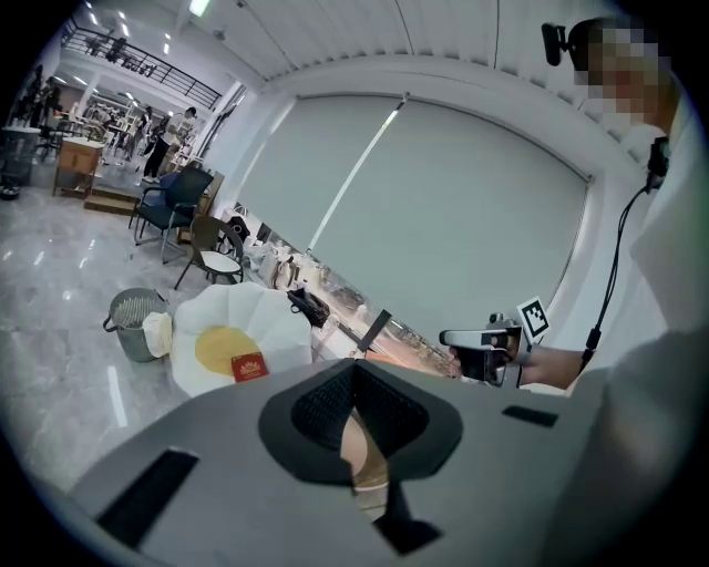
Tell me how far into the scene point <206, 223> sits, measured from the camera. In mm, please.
Approx. 1079 mm.
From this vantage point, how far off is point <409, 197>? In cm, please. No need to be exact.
Approx. 108 cm.
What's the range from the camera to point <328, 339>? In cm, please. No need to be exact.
Approx. 115 cm.
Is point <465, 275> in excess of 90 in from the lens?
No.
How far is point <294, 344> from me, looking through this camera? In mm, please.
Approx. 895 mm.
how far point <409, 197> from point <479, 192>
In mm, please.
Approx. 490 mm.
